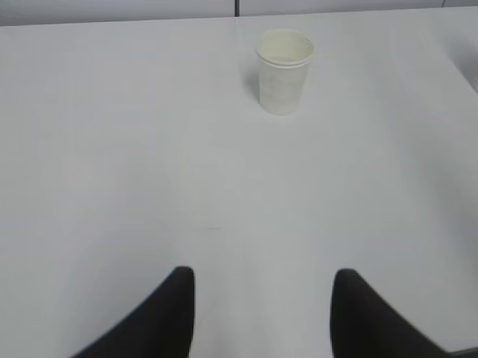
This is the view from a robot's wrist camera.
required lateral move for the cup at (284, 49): Right
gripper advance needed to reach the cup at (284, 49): 43.1 centimetres
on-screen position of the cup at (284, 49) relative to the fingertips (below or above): Above
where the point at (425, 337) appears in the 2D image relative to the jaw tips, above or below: Below
